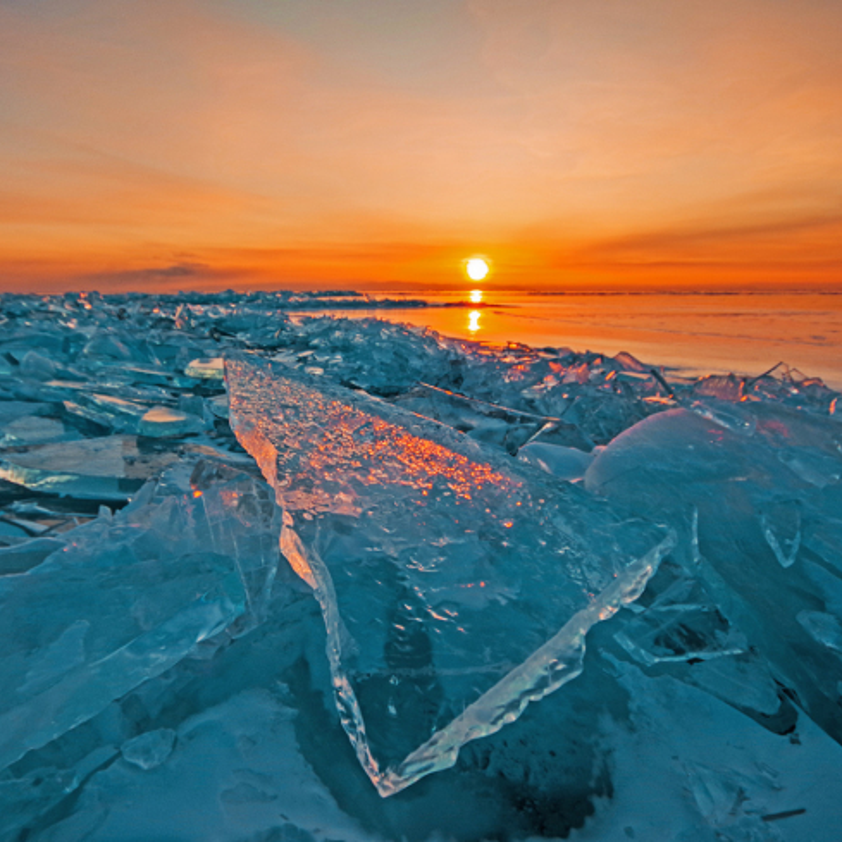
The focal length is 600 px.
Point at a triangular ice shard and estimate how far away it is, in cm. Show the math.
Position in the image: (433, 563)
Endpoints: (233, 357), (550, 691)
Size in pixels = √((550 - 233)² + (691 - 357)²) = 460 px
Actual size ≈ 70.0 cm
Depth = focal length · actual size / size in pixels = 600 · 70.0 / 460 = 91.3 cm
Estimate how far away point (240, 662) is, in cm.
92.9
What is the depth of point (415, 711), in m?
0.720
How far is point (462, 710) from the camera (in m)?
0.713
